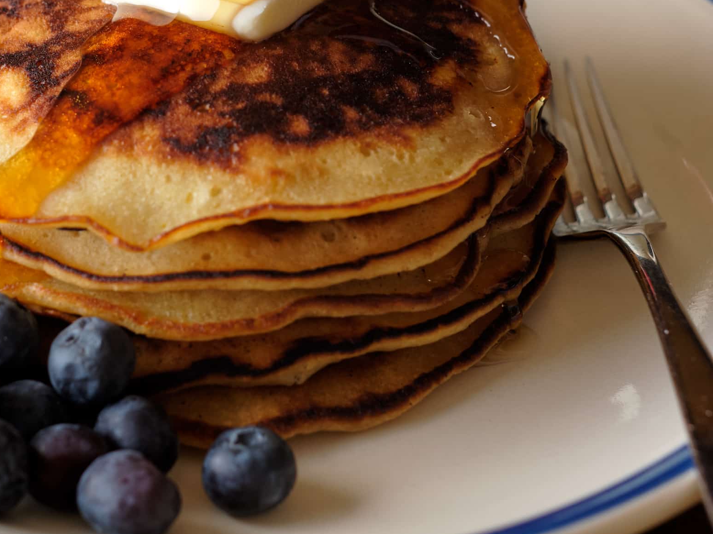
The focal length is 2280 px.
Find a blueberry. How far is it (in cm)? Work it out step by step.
Pixel: (127, 498)
Edge pixels: (82, 476), (174, 520)
Size in the image = √((174 − 82)² + (520 − 476)²) = 102 px
Actual size ≈ 1.7 cm
Depth = focal length × actual size ÷ size in the image = 2280 × 1.7 ÷ 102 = 38.0 cm
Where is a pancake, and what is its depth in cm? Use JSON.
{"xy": [259, 237], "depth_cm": 41.0}
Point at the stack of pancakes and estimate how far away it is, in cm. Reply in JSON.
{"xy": [236, 167], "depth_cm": 41.2}
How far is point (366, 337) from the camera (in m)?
0.415
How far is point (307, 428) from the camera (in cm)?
41.0
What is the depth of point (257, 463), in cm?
39.0
